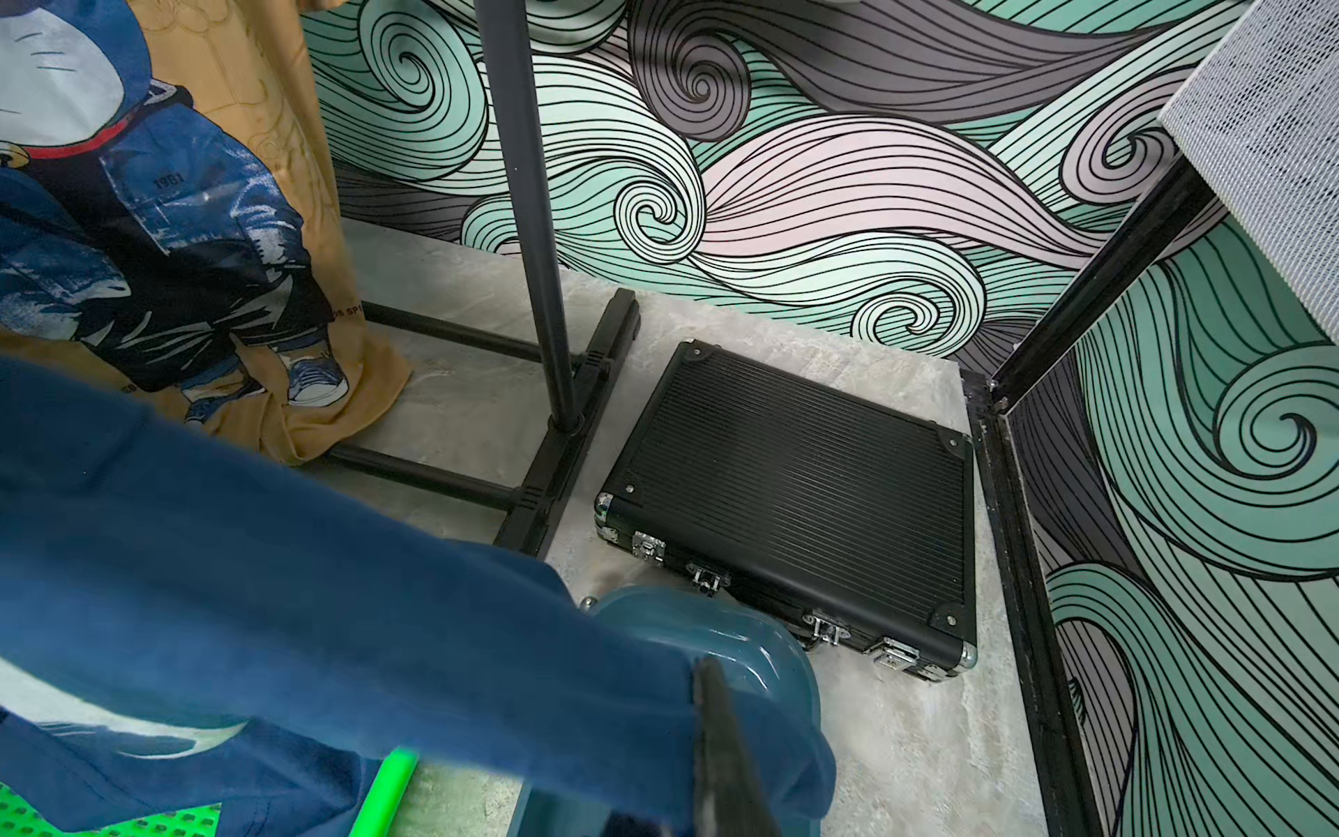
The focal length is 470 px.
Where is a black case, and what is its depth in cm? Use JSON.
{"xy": [788, 492], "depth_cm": 38.8}
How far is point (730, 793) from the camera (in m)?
0.063
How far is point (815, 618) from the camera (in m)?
0.350
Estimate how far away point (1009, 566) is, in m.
0.455
